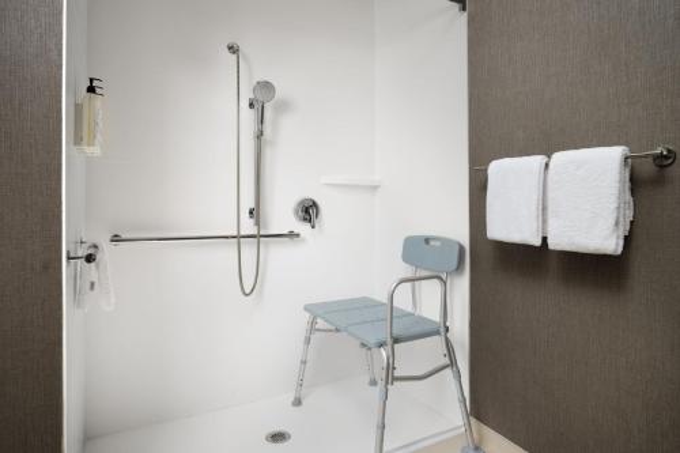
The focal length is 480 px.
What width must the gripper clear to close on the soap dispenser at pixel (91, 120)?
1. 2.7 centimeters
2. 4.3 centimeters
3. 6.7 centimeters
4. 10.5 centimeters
3.
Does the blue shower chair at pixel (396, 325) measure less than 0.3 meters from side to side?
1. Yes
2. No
2.
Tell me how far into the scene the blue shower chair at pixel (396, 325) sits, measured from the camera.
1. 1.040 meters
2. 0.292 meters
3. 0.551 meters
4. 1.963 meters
4.
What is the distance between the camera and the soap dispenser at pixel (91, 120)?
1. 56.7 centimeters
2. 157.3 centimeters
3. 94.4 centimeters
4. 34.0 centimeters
2.
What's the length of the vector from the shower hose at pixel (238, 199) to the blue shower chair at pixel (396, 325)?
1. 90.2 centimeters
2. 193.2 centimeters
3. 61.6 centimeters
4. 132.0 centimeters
1.
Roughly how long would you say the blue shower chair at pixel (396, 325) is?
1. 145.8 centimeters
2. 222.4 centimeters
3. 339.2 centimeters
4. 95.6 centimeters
4.
